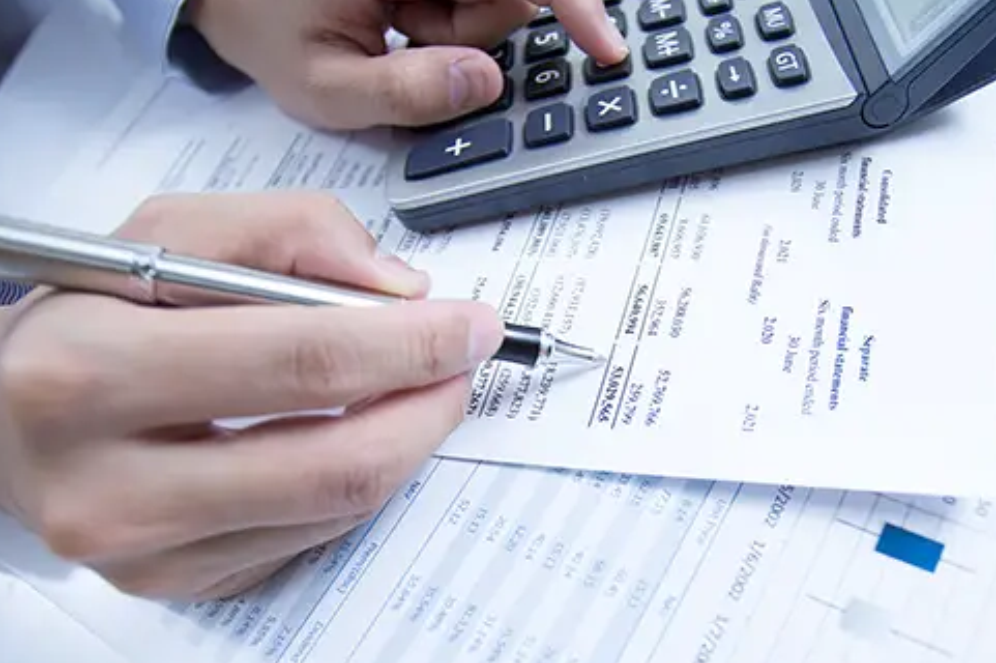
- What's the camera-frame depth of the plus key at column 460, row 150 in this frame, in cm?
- 24.1 centimetres from the camera.
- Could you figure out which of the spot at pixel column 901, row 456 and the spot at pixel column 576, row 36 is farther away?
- The spot at pixel column 576, row 36 is more distant.
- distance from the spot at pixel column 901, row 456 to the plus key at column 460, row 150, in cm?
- 11.3 centimetres or so.
